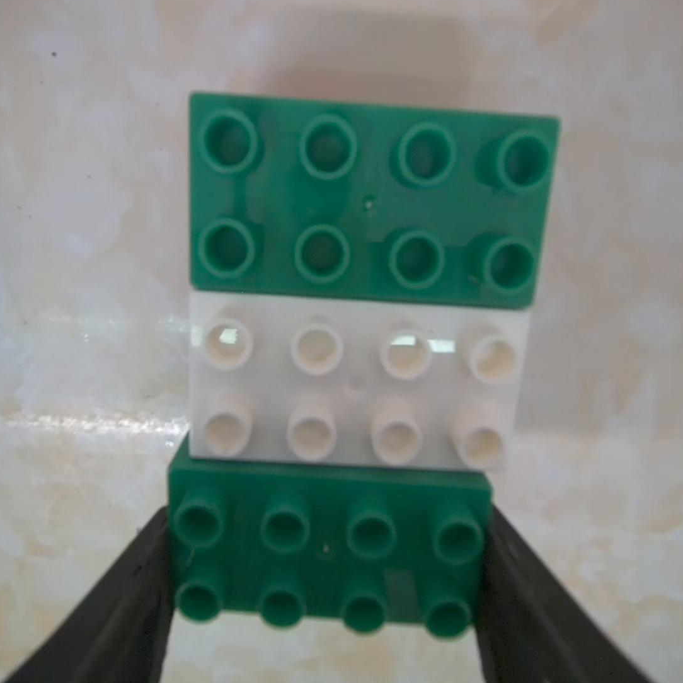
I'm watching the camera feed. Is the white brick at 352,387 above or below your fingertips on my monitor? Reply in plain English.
The white brick at 352,387 appears above the fingertips in the image.
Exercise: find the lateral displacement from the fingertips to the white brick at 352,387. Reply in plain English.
0.2 in to the right to line up with the white brick at 352,387.
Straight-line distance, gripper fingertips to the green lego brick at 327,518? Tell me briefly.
0.7 in away.
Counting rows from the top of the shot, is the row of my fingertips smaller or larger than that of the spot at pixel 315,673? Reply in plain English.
The row number is smaller for the fingertips.
